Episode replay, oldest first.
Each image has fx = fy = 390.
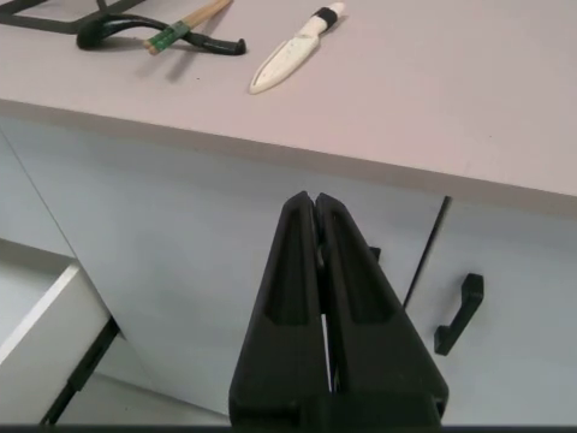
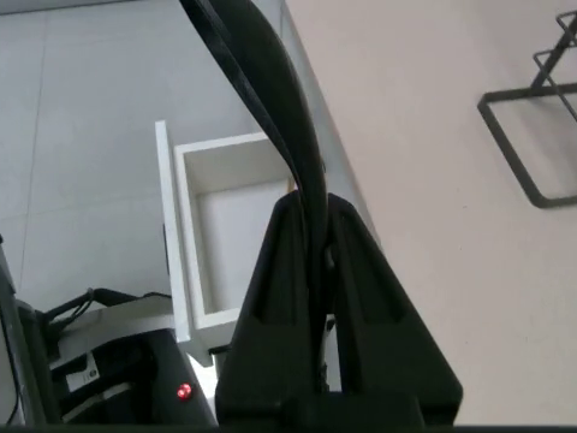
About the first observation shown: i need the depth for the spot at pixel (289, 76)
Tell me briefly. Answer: That's 33.3 cm.
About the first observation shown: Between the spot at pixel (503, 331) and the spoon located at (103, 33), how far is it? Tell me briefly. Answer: About 47.9 cm.
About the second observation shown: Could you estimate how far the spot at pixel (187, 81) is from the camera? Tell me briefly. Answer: 144.6 cm.
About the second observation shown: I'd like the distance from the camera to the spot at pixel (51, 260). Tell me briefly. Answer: It's about 112.5 cm away.
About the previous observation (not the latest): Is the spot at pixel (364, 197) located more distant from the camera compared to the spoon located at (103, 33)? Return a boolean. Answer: False
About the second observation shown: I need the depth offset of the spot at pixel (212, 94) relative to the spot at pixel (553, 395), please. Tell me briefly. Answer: Around 116.6 cm deeper.
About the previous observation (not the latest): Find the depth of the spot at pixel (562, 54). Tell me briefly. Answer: It's about 38.3 cm away.
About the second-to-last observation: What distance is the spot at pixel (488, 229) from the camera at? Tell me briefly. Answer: The camera is 28.7 cm from the spot at pixel (488, 229).
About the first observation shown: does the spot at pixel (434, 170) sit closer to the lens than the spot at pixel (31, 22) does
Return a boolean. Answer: True
